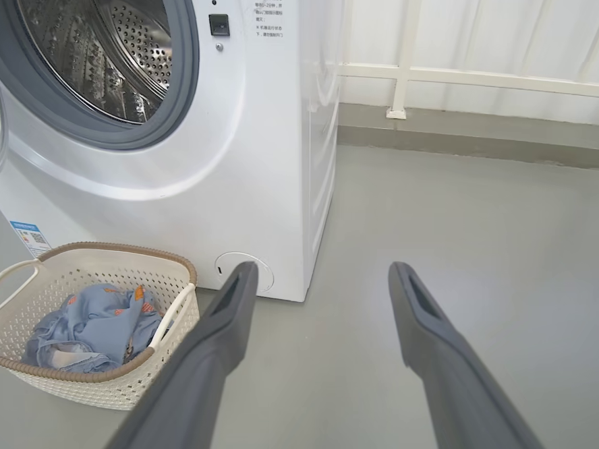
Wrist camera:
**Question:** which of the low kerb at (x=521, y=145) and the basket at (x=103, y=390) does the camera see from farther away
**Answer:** the low kerb

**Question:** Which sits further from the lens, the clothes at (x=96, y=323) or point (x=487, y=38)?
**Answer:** point (x=487, y=38)

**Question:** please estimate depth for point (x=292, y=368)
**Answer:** 513 millimetres

